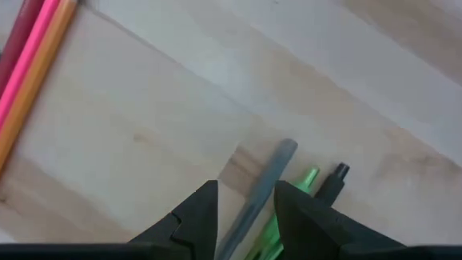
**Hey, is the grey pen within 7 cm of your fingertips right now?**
Yes.

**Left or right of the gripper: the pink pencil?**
Left.

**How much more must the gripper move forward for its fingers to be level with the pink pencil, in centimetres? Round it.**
~4 cm.

